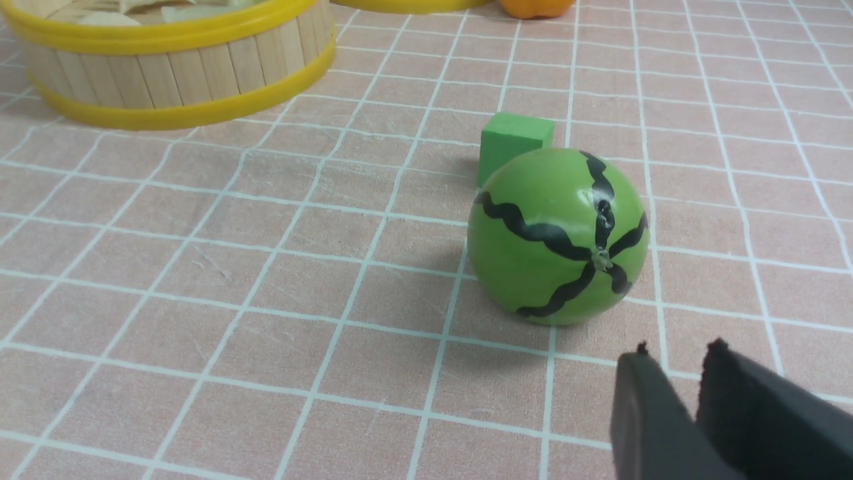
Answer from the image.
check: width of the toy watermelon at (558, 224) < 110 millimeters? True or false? True.
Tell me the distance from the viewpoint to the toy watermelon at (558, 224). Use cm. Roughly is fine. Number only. 23
